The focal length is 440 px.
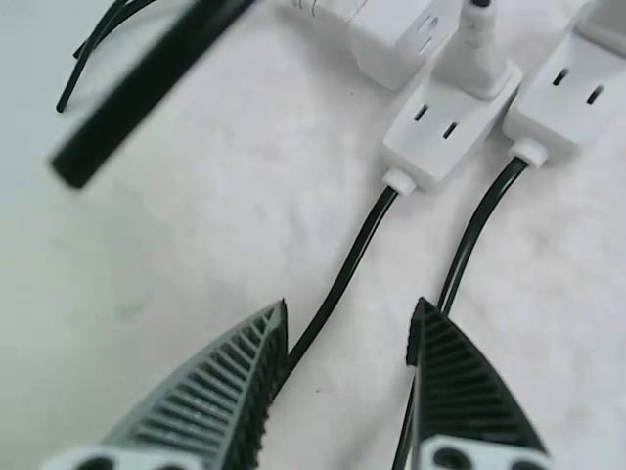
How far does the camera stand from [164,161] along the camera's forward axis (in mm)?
179

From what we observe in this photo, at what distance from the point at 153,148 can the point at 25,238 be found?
0.222ft

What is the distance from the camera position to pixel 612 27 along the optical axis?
12.1 cm

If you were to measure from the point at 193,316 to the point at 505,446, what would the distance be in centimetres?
11.6

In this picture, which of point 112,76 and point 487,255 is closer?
point 487,255

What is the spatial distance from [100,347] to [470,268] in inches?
5.53

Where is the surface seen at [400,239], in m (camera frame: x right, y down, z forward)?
(0.033, 0.003, 0.152)

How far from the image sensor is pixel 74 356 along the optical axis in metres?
0.176

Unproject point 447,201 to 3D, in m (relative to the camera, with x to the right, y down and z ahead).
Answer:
(0.049, -0.010, 0.150)

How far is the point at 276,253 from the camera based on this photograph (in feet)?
0.532

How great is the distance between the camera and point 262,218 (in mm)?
165

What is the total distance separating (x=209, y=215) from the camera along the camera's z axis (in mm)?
170

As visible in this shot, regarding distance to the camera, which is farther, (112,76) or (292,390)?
(112,76)

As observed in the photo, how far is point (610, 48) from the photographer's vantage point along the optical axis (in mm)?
124

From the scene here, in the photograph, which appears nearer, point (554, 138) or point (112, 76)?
point (554, 138)

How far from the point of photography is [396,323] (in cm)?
14.9

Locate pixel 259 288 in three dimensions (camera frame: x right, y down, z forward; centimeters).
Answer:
(-1.6, 2.1, 16.2)

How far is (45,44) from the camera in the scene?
20.3 centimetres

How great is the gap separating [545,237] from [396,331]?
56 mm

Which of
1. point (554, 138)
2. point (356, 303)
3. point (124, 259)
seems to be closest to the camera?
point (554, 138)

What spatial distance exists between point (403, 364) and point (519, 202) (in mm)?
65

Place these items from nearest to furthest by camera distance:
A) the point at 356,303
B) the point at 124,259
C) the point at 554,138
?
the point at 554,138 → the point at 356,303 → the point at 124,259
